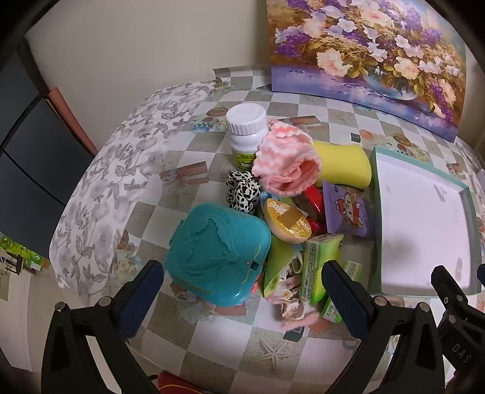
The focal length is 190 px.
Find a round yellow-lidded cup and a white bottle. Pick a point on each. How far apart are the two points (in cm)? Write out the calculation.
Round yellow-lidded cup: at (288, 220), depth ≈ 18.3 cm
White bottle: at (247, 130), depth ≈ 21.9 cm
Difference in the image plane ≈ 11.6 cm
Depth difference = 21.9 - 18.3 = 3.6 cm
Total distance = √(difference in the image plane² + depth difference²) = √(11.6² + 3.6²) = 12.1 cm
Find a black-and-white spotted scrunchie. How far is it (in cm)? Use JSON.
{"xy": [241, 194], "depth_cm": 22.9}
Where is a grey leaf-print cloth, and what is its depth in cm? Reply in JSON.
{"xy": [121, 170], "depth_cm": 39.0}
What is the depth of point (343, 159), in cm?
25.1
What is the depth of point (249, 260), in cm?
16.2
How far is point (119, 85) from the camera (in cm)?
57.3
